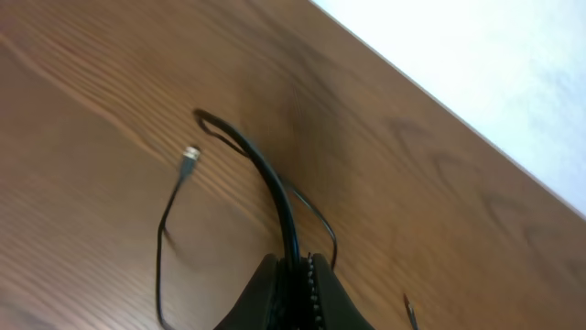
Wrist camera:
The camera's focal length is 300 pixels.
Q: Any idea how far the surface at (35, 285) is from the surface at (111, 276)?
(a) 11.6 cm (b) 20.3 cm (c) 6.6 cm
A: c
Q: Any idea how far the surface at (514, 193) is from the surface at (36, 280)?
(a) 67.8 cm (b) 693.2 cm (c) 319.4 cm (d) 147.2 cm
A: a
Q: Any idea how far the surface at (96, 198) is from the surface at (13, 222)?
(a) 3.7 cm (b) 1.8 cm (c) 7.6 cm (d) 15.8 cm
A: c
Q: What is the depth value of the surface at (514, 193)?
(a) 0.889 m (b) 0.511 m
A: b
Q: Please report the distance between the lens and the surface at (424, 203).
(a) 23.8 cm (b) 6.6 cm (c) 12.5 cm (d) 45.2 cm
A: d
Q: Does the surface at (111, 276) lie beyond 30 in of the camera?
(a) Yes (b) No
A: b
